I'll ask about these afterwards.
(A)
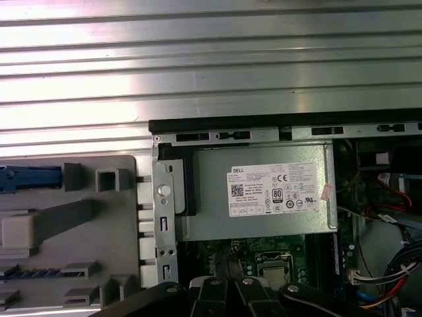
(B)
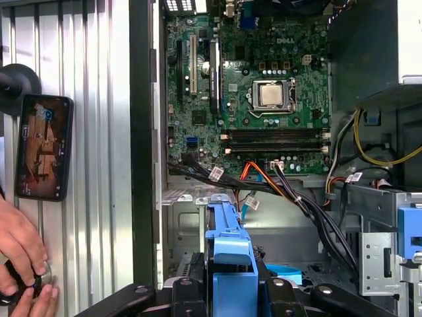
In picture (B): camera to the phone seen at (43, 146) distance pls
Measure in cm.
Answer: approximately 40.7 centimetres
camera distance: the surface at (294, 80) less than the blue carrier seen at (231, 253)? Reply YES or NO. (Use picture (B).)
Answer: NO
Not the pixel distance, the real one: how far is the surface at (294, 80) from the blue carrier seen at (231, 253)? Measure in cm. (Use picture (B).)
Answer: approximately 33.6 centimetres
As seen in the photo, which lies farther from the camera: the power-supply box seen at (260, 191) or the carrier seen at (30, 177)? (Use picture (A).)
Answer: the carrier
